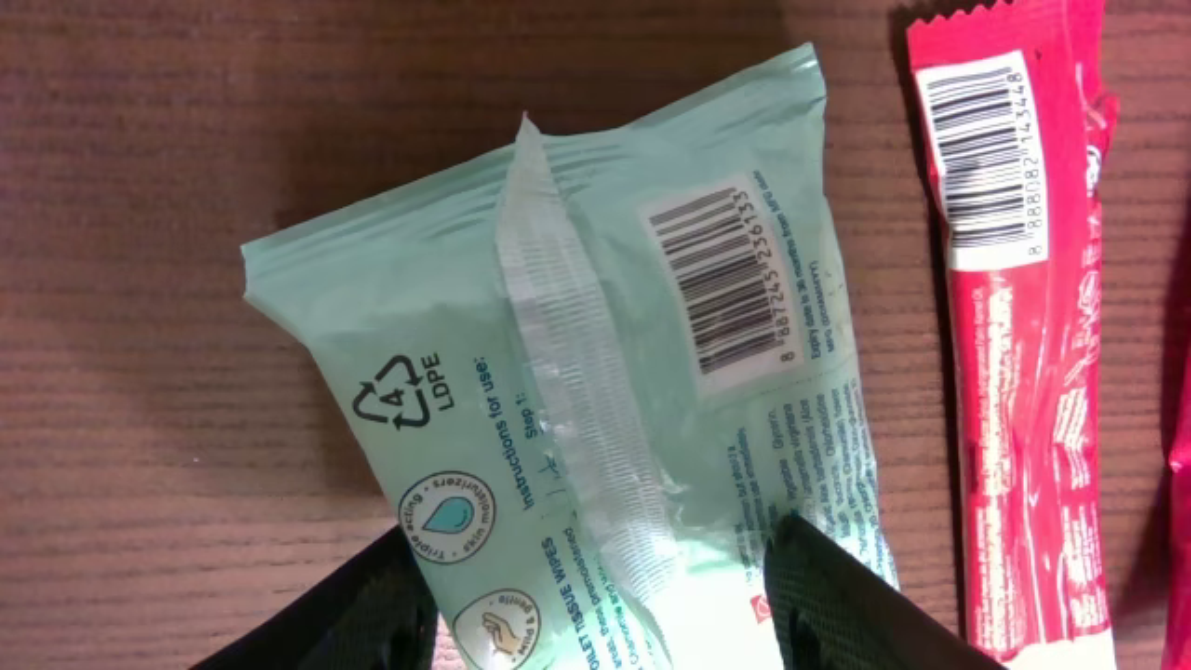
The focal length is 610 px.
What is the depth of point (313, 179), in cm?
9.1
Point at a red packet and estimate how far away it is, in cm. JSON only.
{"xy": [1018, 110], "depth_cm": 9.2}
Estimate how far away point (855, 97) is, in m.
0.099
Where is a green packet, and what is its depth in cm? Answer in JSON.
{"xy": [568, 317], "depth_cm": 8.4}
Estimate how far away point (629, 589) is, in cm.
8.7
